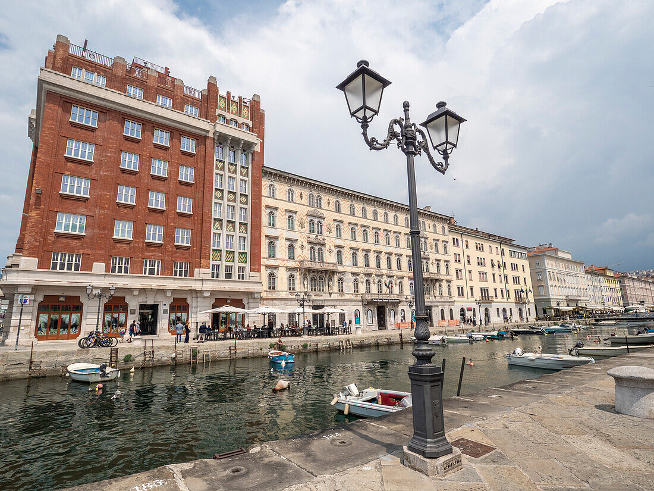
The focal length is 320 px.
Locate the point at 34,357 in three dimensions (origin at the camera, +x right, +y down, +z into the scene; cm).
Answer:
(-1795, 689, 1973)

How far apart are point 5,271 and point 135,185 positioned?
12.4m

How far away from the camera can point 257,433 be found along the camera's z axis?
1101cm

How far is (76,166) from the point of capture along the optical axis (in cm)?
2969

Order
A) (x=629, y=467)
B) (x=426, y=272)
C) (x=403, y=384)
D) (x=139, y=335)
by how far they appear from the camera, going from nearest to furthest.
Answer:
(x=629, y=467) → (x=403, y=384) → (x=139, y=335) → (x=426, y=272)

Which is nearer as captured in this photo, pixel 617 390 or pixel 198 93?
pixel 617 390

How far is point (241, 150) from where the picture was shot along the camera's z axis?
1565 inches

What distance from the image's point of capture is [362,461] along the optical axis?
197 inches

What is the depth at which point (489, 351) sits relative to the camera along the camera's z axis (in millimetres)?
32906

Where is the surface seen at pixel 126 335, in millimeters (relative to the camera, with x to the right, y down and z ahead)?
(-18335, 8258, 29422)

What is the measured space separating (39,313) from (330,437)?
31081mm

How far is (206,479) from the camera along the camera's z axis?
14.6 feet

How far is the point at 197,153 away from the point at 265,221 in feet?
35.9

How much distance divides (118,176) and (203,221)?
29.3 ft

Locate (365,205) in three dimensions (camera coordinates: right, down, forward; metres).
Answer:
(6.07, -6.21, 50.16)

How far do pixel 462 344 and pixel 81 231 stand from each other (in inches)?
1667

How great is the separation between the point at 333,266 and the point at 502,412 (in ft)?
118

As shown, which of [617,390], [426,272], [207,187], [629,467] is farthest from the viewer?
[426,272]

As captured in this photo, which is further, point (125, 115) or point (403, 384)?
point (125, 115)

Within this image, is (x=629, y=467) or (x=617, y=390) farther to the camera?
(x=617, y=390)

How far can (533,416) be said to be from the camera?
23.6 feet

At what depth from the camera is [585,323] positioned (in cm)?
6203

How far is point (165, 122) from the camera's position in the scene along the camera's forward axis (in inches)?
1373
